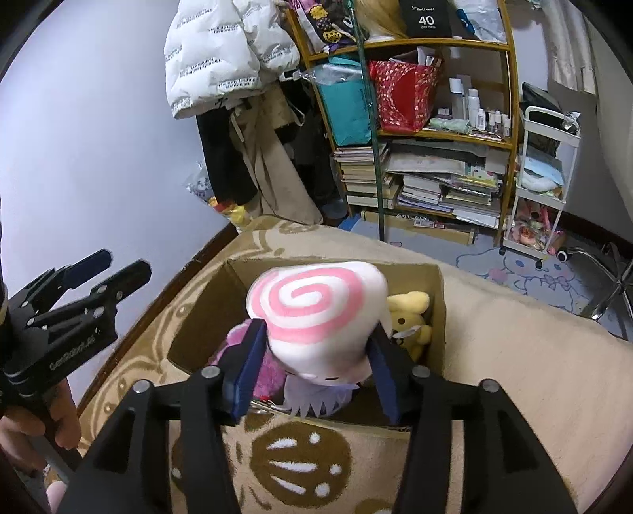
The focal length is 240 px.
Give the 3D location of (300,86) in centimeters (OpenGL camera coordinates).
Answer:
(-6.5, 75.7, -85.2)

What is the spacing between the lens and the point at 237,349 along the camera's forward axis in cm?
9.0

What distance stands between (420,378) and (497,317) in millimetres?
273

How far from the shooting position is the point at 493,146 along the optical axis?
0.593 meters

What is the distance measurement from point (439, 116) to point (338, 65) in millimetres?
396

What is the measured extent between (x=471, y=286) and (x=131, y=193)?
1226 millimetres

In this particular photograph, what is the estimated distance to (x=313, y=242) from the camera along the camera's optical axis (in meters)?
0.450

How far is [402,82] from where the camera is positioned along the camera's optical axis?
56.7 cm

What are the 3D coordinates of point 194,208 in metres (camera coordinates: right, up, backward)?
(-0.614, 0.271, -1.107)

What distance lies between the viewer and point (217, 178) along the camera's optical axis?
36.33 inches

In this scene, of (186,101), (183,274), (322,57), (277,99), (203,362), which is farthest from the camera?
(183,274)

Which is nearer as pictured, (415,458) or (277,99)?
(415,458)

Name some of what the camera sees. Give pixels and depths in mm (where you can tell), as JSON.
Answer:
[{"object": "yellow plush", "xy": [410, 320], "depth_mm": 218}, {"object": "cardboard box", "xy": [437, 295]}, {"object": "blanket", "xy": [514, 356], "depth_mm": 207}]

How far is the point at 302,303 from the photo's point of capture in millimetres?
111

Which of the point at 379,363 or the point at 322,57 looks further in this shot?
the point at 322,57

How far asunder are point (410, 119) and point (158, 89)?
1.077m

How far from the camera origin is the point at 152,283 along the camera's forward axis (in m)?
1.038

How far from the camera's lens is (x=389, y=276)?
22.7 centimetres
